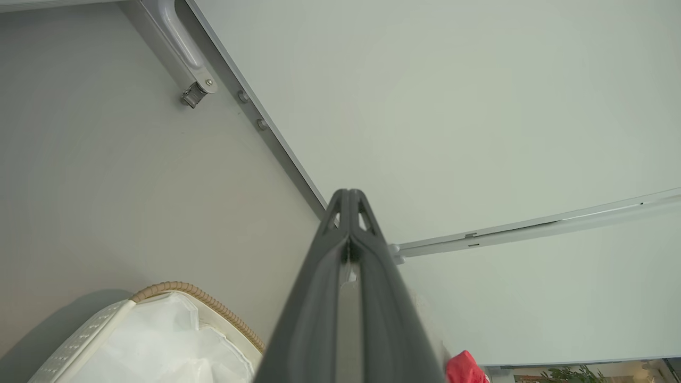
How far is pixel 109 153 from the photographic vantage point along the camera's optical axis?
1.393ft

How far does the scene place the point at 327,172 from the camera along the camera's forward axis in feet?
2.59

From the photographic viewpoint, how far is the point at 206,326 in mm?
381

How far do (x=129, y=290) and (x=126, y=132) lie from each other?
274 mm

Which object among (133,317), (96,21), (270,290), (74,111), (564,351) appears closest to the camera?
(133,317)

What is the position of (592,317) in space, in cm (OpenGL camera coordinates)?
(100.5, -53.3, -97.0)

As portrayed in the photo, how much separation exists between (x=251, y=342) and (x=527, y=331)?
125.6cm

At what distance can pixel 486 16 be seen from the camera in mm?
485

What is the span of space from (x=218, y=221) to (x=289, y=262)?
253 mm

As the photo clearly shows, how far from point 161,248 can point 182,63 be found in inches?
14.56

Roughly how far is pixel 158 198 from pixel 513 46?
748 millimetres

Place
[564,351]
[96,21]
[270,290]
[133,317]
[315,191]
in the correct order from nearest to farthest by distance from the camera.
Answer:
[133,317] < [96,21] < [270,290] < [315,191] < [564,351]

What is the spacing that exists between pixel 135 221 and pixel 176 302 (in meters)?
0.19

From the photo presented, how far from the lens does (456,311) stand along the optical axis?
43.70 inches

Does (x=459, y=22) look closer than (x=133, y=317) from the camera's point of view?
No

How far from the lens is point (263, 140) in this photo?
0.79m

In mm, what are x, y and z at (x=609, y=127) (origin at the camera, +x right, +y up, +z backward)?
(603, 125, -549)

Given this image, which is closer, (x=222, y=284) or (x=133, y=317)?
(x=133, y=317)

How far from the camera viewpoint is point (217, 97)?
2.200ft

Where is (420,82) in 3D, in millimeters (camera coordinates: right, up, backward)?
(184, 229, -587)

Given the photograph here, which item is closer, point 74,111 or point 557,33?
point 74,111

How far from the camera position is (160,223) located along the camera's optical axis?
47.0cm

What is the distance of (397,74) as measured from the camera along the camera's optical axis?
23.11 inches
